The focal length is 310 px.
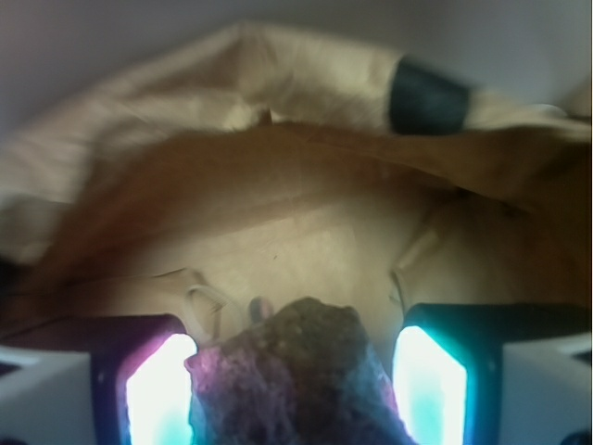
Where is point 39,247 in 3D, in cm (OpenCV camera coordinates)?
(-7.4, 0.6, 8.9)

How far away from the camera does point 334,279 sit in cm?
16.0

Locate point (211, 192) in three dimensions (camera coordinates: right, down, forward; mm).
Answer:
(-37, -18, 159)

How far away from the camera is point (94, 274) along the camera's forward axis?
0.163 meters

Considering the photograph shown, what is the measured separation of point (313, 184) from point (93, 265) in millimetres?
127

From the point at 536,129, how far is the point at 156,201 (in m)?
0.147

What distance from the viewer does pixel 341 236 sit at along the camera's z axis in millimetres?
165

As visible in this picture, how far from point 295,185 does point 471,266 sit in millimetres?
102

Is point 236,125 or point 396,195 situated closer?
point 236,125

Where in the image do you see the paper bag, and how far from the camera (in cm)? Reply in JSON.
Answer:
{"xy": [278, 120], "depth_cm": 8.9}

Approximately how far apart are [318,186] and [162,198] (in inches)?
3.18

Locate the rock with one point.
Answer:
(296, 380)

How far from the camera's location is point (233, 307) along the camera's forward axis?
0.158 meters

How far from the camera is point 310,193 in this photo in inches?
6.55

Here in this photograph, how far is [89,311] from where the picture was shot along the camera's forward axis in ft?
0.523

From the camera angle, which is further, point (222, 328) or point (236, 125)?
point (222, 328)

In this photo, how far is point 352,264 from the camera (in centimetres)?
16.1

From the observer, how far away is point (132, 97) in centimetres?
7.3
